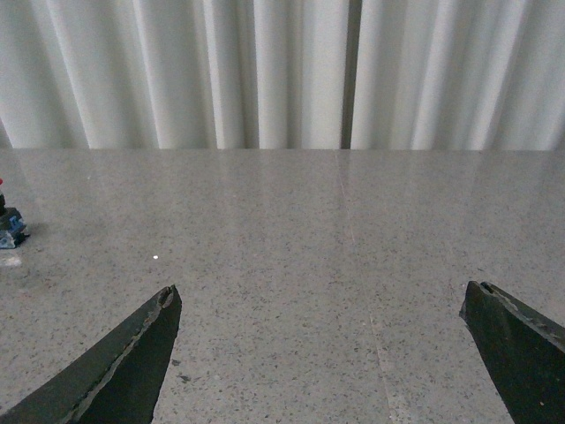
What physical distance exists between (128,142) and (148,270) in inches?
17.58

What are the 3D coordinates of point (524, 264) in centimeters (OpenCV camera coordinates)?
(25.5, 5.1, 36.8)

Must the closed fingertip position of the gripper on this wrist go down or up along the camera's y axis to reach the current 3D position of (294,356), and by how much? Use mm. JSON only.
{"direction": "down", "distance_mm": 86}

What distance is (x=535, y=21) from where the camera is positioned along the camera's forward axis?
0.574 meters

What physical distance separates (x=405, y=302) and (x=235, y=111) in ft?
1.624

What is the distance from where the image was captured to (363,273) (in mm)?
357

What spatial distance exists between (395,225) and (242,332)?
240mm

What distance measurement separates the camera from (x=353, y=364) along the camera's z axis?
0.265 m

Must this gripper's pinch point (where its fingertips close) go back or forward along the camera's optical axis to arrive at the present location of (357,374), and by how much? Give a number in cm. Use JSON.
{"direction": "forward", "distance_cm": 15.9}

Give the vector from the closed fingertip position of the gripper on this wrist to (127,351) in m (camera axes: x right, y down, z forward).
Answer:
(-0.040, 0.005, -0.028)

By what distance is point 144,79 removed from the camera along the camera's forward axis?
644 millimetres

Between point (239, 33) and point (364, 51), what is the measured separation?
0.219 metres

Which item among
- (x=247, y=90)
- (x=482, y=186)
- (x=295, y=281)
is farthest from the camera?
(x=247, y=90)

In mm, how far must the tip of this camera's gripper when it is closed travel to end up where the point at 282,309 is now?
224

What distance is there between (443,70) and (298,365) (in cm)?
56.0

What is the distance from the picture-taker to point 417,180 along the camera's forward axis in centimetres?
55.1

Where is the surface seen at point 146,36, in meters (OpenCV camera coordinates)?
(-0.231, -0.303, 0.589)

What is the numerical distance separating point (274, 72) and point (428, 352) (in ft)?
1.701

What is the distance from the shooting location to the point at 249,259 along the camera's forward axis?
379 mm

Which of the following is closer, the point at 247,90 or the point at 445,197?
the point at 445,197

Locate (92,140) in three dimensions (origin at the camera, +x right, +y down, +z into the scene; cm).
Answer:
(-37.3, -14.9, 68.3)

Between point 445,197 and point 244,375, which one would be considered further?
point 445,197

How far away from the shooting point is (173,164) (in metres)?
0.614

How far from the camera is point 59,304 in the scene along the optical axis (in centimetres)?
32.3

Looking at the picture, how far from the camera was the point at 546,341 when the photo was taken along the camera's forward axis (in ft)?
0.238

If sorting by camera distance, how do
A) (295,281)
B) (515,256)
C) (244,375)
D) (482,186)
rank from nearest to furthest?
(244,375) → (295,281) → (515,256) → (482,186)

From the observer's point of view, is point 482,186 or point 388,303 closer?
point 388,303
